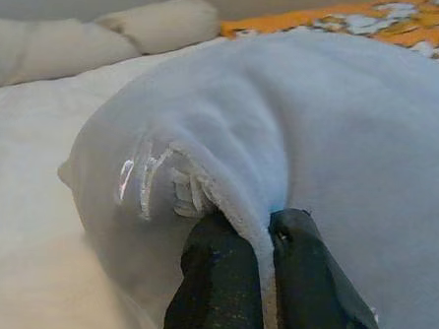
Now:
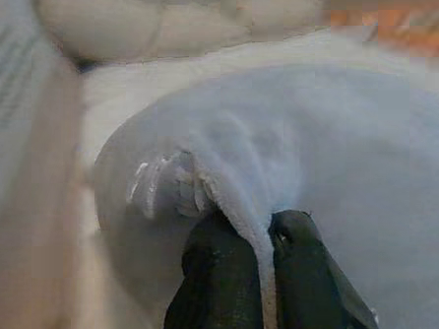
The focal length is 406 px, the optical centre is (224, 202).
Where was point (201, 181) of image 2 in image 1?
moved
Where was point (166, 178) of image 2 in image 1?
moved
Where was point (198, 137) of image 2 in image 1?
moved
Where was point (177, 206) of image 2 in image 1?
moved
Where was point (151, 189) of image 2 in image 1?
moved
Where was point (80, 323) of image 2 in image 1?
out of view
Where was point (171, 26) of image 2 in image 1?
[43, 45]
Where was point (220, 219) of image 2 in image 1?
on the gripper
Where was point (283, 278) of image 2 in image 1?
on the gripper
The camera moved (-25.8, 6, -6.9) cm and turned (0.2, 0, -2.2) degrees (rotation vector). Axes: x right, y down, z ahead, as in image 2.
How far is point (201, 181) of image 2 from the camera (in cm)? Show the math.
Same point in image 1: it moved, so can't triangulate
Depth ≈ 8.3 cm
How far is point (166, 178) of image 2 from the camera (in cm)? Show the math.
Same point in image 1: it moved, so can't triangulate
Depth ≈ 9.4 cm
